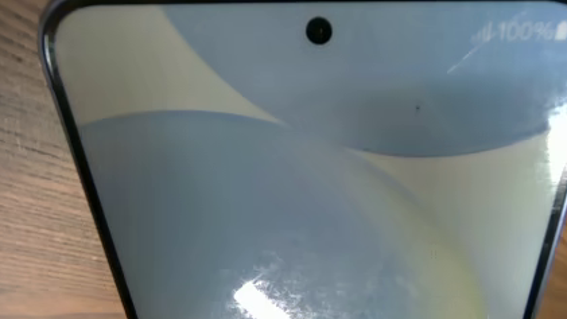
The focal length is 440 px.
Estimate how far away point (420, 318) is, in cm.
7.9
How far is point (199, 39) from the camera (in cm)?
5.6
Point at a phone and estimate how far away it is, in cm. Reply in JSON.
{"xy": [329, 129], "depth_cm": 6.2}
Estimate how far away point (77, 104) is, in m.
0.060
